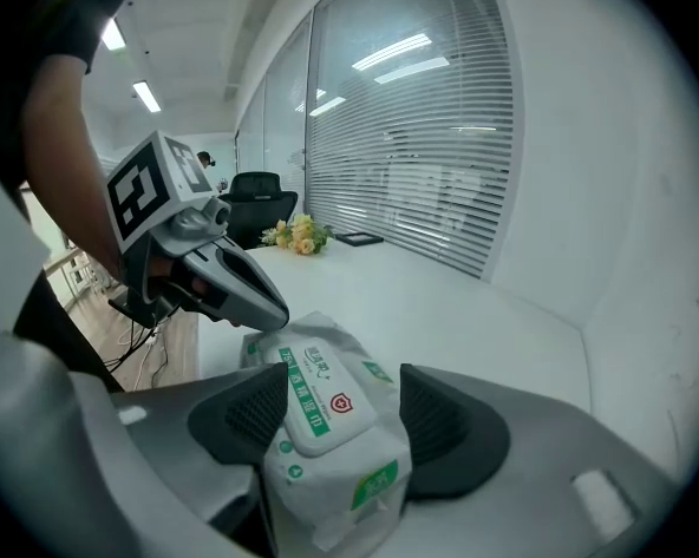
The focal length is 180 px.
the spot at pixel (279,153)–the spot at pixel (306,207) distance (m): 0.74
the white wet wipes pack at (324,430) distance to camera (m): 0.10
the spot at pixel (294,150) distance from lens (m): 1.14
